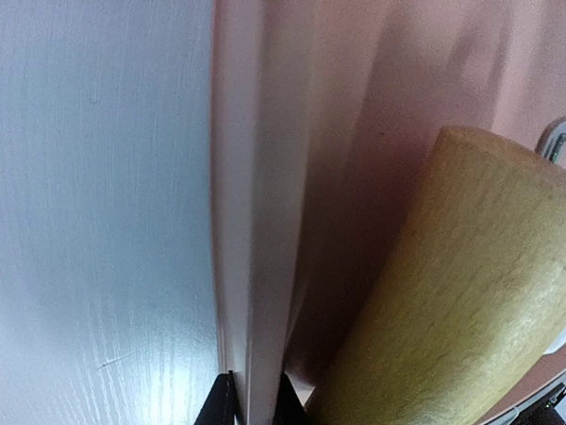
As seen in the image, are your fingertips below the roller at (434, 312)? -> yes
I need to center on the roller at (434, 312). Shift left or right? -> right
